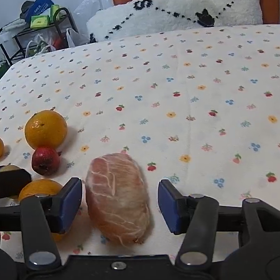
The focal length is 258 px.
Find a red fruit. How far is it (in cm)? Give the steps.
Pixel: (46, 160)
Opposite edges: (31, 157), (59, 166)
Apparent span = √((59 − 31)² + (166 − 157)²) = 29 px
Real span ≈ 2.4 cm
Depth = focal length × real span / apparent span = 258 × 2.4 / 29 = 21.4 cm
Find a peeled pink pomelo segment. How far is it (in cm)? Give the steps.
Pixel: (118, 197)
Opposite edges: (87, 205), (148, 194)
Apparent span = √((148 − 87)² + (205 − 194)²) = 62 px
Real span ≈ 3.4 cm
Depth = focal length × real span / apparent span = 258 × 3.4 / 62 = 14.1 cm
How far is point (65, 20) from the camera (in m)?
1.82
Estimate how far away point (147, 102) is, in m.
0.25
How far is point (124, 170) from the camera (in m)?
0.14
